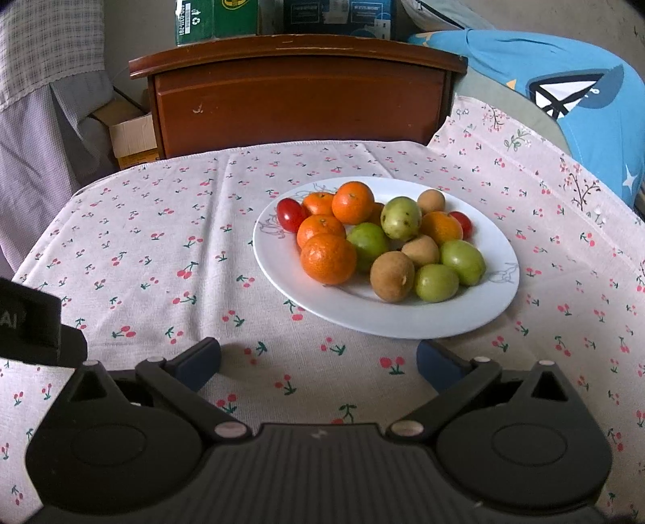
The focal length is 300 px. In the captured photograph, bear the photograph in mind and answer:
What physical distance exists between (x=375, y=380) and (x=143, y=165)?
1.320ft

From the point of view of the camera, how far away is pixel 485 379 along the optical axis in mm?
72

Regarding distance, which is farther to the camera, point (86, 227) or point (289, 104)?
point (289, 104)

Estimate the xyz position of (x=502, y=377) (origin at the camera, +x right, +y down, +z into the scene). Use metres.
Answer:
(0.057, 0.033, 0.075)

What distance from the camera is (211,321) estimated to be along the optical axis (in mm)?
166

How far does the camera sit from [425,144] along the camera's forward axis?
43.3cm

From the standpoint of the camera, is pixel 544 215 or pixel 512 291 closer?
pixel 512 291

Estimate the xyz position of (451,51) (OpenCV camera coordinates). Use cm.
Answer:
(21.7, -35.7, 35.7)

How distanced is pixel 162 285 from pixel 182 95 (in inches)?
11.60

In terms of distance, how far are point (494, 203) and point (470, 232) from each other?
0.118 m

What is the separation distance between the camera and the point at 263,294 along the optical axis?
18.6 cm

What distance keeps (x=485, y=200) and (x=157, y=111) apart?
447 mm

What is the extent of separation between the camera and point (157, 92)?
0.317 m

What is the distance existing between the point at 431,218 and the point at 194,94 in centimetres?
34.3

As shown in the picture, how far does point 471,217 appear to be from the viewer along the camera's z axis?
24.2 cm

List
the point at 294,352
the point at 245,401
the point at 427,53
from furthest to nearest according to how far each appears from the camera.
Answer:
the point at 427,53
the point at 294,352
the point at 245,401

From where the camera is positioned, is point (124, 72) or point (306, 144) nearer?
point (306, 144)

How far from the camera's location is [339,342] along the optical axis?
155 millimetres

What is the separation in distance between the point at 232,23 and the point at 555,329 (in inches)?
17.97

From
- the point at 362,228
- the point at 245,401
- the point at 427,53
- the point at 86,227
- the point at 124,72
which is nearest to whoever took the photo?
the point at 245,401

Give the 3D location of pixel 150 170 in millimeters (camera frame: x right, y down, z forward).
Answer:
(-229, -137, 347)

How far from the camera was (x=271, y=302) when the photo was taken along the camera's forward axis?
182mm

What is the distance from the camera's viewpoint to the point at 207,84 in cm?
32.5
